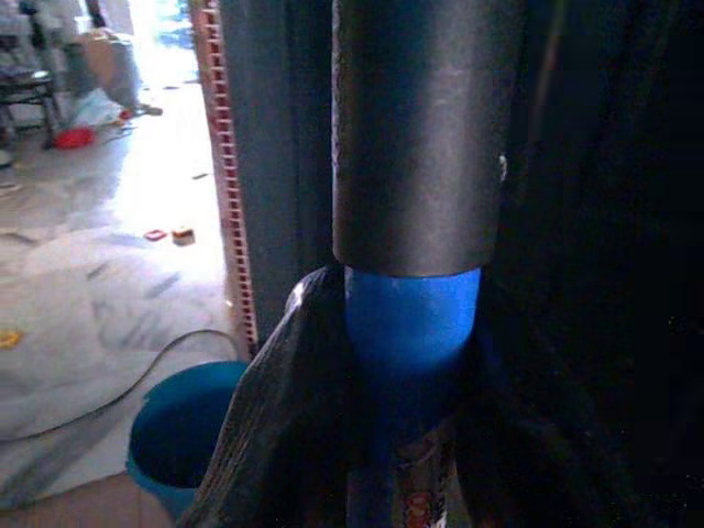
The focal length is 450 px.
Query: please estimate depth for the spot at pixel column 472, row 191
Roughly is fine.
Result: 6 cm.
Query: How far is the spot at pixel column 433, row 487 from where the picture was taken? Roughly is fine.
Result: 8 cm.
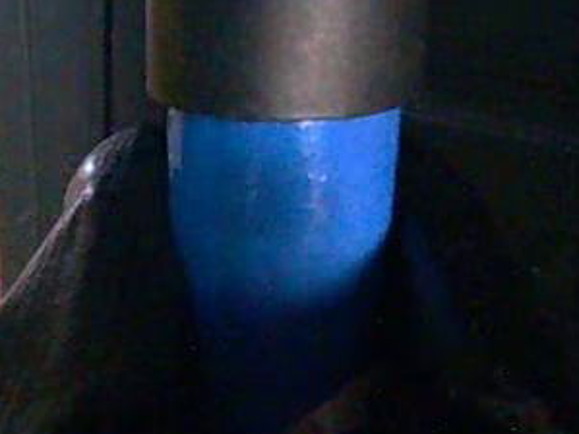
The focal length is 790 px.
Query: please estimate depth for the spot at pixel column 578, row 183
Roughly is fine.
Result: 56 cm.
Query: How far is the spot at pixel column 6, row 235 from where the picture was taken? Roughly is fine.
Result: 66 cm.
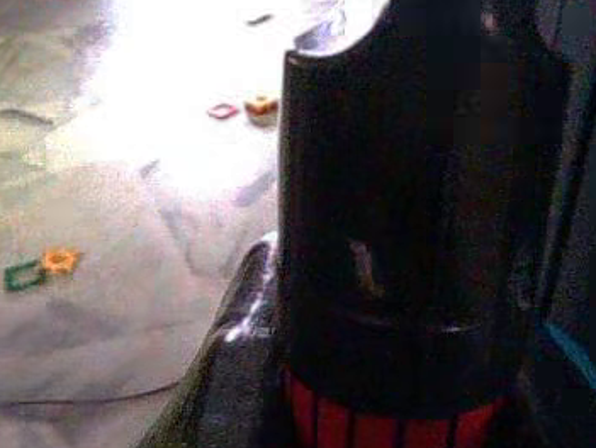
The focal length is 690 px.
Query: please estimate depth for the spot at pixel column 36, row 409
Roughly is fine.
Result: 103 cm.
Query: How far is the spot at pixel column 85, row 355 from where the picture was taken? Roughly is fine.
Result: 112 cm.
